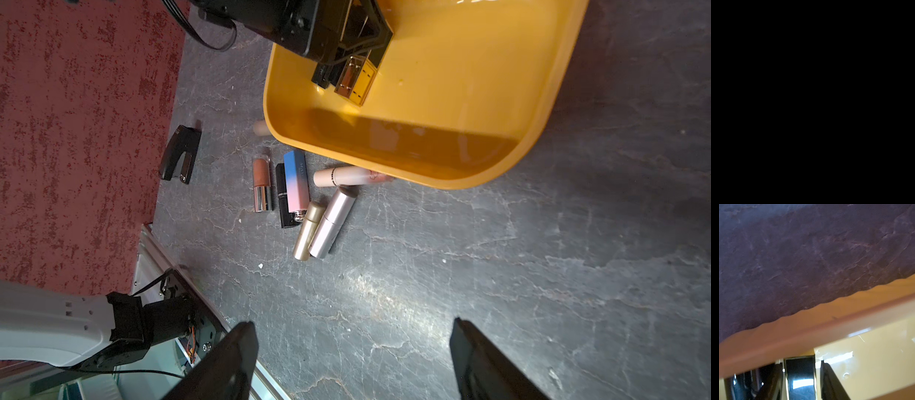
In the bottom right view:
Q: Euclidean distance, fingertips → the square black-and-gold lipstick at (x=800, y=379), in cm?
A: 0.6 centimeters
